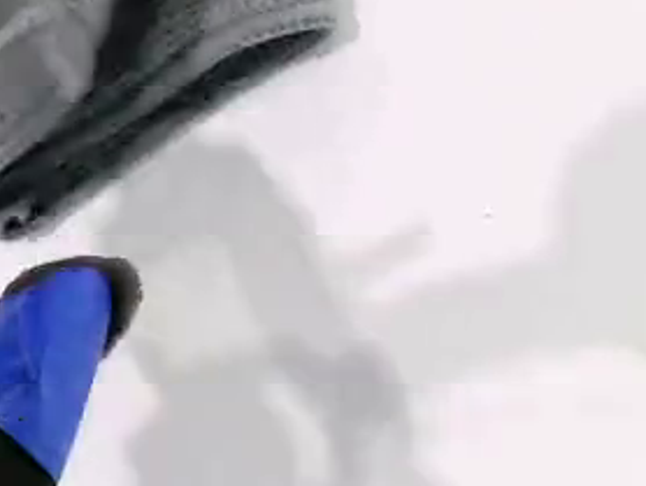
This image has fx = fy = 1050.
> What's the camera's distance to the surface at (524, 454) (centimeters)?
20.7 cm
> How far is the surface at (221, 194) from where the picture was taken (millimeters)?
205 mm
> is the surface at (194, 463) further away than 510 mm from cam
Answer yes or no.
no
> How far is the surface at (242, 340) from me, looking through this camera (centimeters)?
21.5 cm
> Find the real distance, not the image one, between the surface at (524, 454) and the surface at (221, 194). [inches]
2.9 in
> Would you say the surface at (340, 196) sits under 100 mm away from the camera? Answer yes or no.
no
